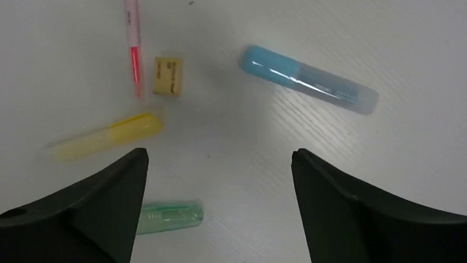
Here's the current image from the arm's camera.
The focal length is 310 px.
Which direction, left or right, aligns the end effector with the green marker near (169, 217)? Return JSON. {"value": "left"}
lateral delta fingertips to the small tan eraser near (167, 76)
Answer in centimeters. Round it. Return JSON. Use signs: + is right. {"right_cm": -4}
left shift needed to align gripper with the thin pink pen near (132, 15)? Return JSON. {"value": true}
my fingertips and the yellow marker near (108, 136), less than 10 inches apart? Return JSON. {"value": true}
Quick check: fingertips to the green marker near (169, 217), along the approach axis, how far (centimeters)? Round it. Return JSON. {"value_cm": 3}
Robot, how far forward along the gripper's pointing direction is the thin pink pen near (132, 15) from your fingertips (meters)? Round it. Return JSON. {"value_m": 0.16}
